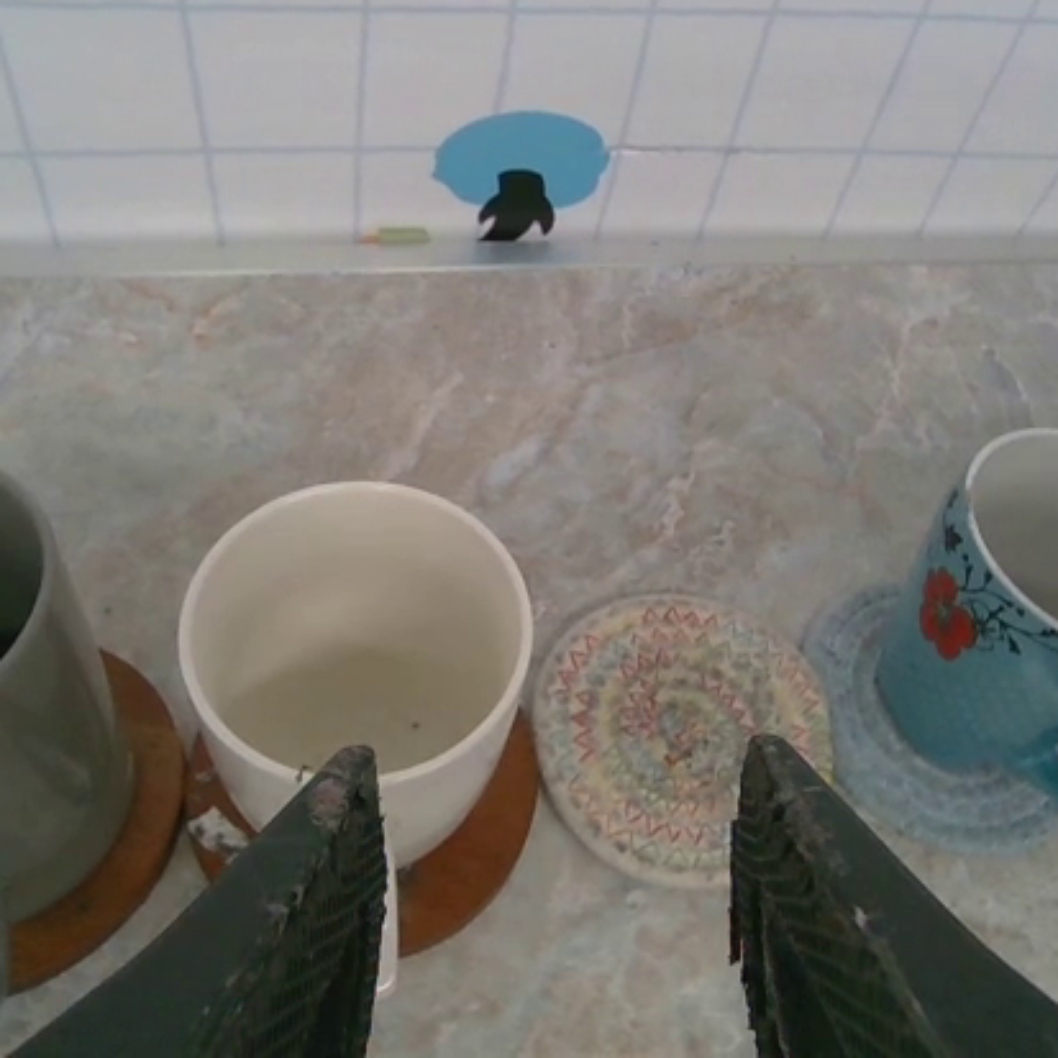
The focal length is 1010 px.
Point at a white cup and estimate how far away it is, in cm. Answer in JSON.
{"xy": [357, 616], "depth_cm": 29.0}
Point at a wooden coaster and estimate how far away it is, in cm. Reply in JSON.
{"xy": [67, 931], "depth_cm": 27.8}
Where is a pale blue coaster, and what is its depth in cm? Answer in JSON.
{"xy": [967, 813], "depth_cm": 33.9}
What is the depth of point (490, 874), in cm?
30.3
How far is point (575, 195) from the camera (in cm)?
54.0
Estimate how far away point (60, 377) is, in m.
0.421
